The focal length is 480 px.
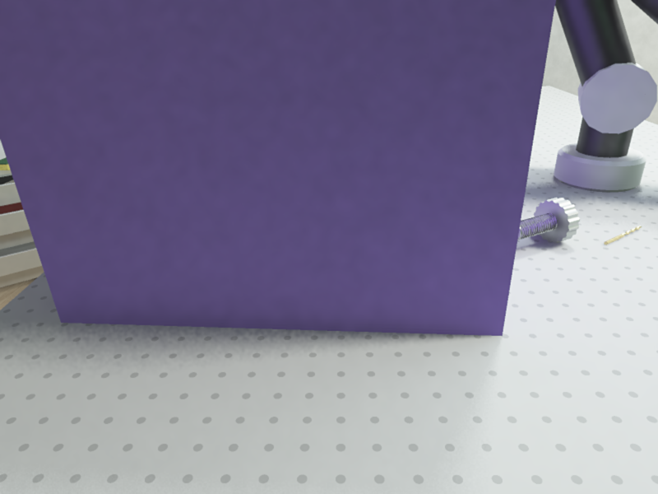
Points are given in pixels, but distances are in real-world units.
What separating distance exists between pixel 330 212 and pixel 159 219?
0.105m

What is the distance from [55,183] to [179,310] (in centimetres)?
10.9

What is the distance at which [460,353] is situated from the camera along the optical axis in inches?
11.54

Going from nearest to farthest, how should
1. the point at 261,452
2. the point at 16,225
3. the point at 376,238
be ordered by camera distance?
the point at 261,452 → the point at 376,238 → the point at 16,225

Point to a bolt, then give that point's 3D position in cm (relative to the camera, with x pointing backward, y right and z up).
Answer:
(551,221), at (-41.1, 19.1, 2.1)

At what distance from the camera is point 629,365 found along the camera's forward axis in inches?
10.98

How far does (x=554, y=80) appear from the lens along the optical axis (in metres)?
2.477

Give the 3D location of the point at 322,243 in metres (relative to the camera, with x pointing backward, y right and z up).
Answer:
(-0.290, -0.004, 0.002)

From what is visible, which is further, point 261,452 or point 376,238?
point 376,238

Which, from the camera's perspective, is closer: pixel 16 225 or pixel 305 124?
pixel 305 124

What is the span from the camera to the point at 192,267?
0.306m

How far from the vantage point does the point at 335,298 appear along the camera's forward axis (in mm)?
306

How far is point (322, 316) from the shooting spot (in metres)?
0.313

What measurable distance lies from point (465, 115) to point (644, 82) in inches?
13.88

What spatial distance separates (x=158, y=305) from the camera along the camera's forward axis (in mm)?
321

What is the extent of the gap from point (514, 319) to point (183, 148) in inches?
9.36

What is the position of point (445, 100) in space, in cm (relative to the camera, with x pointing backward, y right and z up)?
(-24.7, 6.0, 7.6)

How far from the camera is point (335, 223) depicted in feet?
0.930
